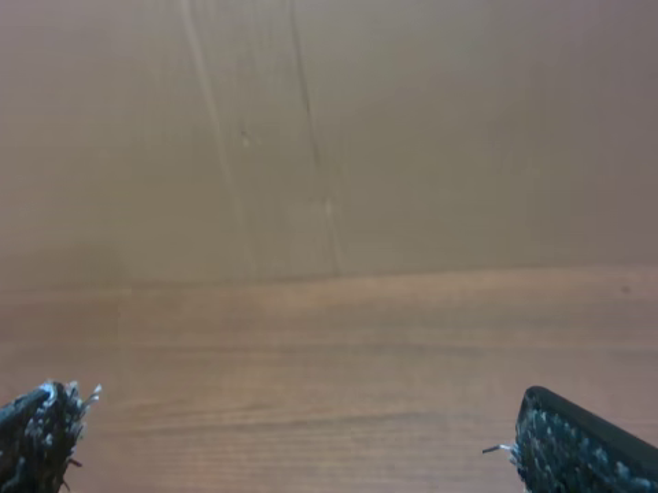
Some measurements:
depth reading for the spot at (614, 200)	22 inches
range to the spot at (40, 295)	32 inches
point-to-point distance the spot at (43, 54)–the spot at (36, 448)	29 inches
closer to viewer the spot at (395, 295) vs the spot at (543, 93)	the spot at (543, 93)
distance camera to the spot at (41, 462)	3 inches
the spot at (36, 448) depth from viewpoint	3 inches
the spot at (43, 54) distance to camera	24 inches
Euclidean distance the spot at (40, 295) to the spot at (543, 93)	35 inches
